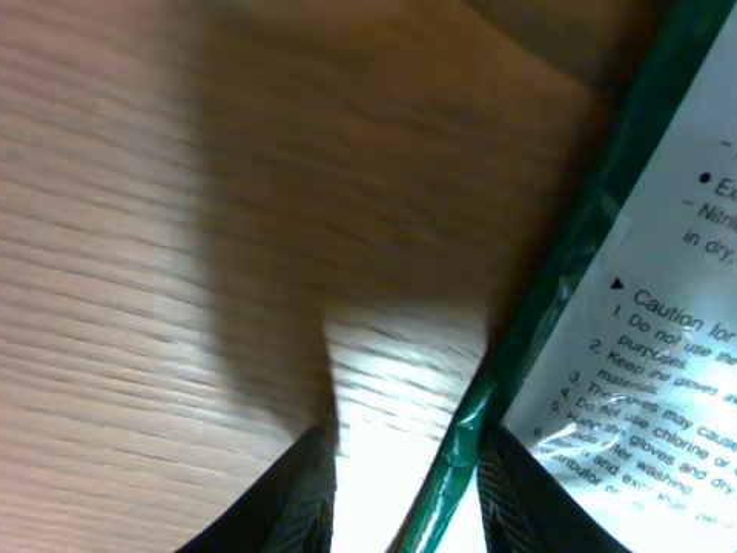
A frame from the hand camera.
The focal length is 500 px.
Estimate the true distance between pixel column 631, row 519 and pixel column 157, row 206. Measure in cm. 10.9 centimeters.
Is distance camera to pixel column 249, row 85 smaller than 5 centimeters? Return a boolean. False
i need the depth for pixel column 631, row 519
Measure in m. 0.099 meters.
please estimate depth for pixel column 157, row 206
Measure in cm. 8.1 centimeters.
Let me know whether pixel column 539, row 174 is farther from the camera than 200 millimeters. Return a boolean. False
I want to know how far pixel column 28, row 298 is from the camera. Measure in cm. 8.9 centimeters.
